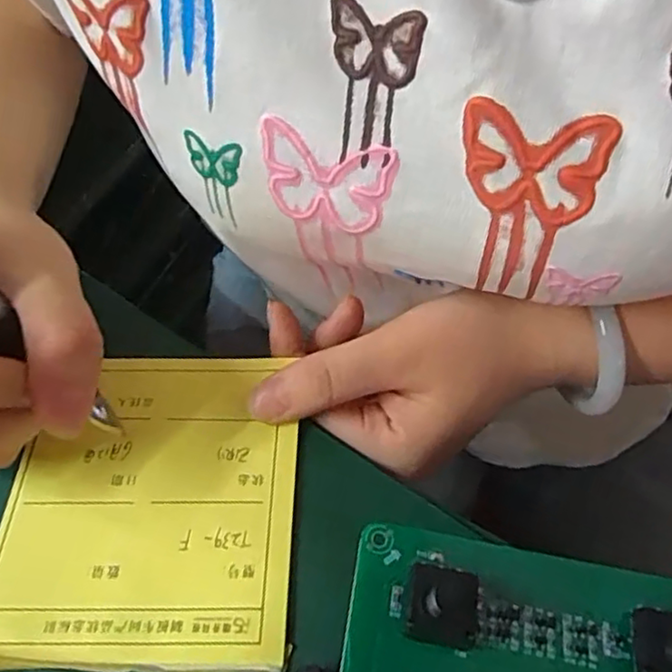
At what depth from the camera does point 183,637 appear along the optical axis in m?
0.19

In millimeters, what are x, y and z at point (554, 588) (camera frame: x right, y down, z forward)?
(62, 72, 182)

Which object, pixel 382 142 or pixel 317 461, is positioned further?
pixel 317 461

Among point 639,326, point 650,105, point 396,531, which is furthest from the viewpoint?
point 639,326

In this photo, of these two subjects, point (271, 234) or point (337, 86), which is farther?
point (271, 234)

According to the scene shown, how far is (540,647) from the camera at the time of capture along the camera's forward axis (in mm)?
170

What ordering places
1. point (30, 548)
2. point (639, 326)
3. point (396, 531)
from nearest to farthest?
point (396, 531)
point (30, 548)
point (639, 326)

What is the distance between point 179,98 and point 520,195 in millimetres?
111

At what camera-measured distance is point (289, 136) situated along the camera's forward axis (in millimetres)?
198

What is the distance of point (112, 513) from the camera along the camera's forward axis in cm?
21.5

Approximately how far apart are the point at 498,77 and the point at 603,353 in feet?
0.38

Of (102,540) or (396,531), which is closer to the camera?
(396,531)

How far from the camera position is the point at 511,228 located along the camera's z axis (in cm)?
19.0

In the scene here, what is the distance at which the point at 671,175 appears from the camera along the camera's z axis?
6.59 inches

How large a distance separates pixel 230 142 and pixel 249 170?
0.034ft

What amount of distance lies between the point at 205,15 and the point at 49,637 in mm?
191

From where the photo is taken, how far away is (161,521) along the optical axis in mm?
213

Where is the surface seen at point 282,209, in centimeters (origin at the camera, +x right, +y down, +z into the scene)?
(-1.8, -4.2, 21.4)

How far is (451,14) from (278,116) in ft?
0.20

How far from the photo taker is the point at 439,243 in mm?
204

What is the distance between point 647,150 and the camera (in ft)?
0.55

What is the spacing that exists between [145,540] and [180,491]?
1.9 centimetres

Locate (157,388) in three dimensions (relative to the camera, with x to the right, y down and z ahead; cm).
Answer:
(-6.7, 2.0, 24.1)
